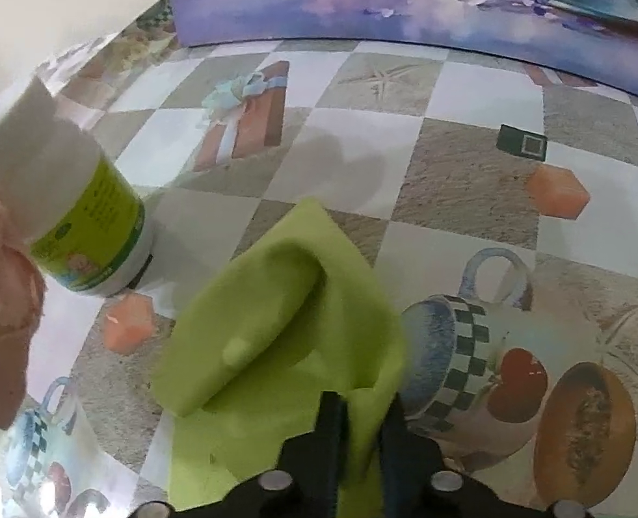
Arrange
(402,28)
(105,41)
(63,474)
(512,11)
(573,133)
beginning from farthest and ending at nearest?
(105,41) → (402,28) → (512,11) → (573,133) → (63,474)

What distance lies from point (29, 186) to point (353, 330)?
131 millimetres

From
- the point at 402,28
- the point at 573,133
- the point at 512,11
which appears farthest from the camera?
the point at 402,28

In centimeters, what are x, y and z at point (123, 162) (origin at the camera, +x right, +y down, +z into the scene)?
(-13.0, -6.5, 23.7)

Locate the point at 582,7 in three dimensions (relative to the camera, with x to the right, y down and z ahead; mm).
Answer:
(152, -160, 167)

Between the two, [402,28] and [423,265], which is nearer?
[423,265]

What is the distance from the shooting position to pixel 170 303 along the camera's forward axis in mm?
171

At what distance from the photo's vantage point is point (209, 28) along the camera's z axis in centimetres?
29.0

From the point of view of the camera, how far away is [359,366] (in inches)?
4.89

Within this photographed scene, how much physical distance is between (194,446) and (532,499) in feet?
0.404

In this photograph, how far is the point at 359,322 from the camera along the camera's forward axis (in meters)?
0.124

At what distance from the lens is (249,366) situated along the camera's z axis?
142mm

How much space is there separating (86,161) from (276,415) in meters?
0.124

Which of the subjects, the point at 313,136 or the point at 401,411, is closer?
the point at 401,411

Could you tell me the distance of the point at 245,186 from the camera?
0.645 feet

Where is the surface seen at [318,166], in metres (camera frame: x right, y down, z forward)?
(-0.001, -0.045, 0.193)

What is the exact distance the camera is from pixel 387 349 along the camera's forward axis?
118mm

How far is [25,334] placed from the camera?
0.358 feet

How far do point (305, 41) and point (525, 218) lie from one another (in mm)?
211

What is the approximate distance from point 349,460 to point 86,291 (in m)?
0.149

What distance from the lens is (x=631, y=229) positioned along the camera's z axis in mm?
138

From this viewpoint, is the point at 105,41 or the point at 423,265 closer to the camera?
the point at 423,265

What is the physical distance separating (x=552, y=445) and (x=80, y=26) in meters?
0.678
